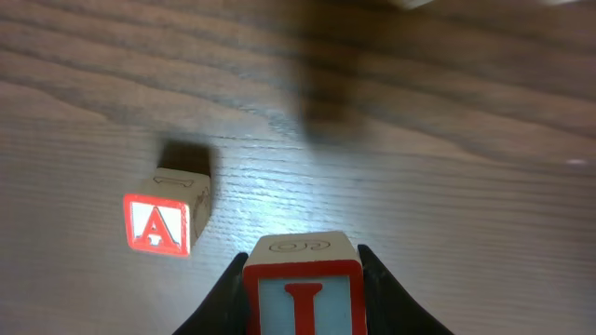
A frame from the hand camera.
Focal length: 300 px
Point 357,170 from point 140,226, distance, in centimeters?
10.4 centimeters
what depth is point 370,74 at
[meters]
0.133 meters
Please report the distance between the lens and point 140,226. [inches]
5.3 inches
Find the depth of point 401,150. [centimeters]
14.4 centimeters
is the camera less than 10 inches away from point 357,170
yep
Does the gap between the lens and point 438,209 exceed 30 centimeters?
nope
